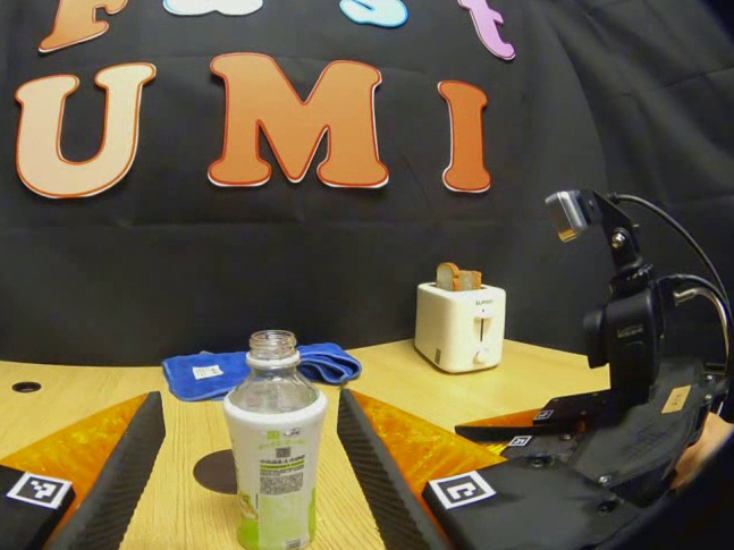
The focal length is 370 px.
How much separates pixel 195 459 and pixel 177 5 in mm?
943

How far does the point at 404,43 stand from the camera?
2.160ft

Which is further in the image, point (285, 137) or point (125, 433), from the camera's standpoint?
point (285, 137)

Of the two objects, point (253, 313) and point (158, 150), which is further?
point (253, 313)

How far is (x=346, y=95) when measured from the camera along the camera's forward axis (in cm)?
60.3

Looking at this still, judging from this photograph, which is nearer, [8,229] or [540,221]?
[8,229]

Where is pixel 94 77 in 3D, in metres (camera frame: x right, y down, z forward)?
(-0.477, -0.424, 0.426)

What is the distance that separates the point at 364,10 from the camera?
24.64 inches

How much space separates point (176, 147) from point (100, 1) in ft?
1.809

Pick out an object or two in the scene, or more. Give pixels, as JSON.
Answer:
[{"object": "water bottle", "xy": [273, 446]}]

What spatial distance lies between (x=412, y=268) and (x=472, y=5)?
0.882 m

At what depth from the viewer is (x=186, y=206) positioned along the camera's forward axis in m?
0.519

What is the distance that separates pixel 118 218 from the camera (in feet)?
1.556

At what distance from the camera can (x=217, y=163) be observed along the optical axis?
1.721 ft

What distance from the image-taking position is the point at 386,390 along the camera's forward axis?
0.536 metres

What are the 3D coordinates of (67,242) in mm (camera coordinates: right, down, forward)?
(-489, -53, 440)

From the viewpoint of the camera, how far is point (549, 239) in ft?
2.950

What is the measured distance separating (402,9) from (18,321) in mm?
1162
